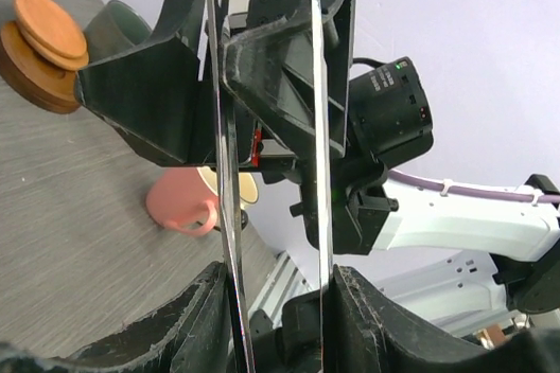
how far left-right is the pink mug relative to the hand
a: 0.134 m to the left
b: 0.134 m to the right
a
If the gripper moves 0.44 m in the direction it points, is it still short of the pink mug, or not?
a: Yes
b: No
b
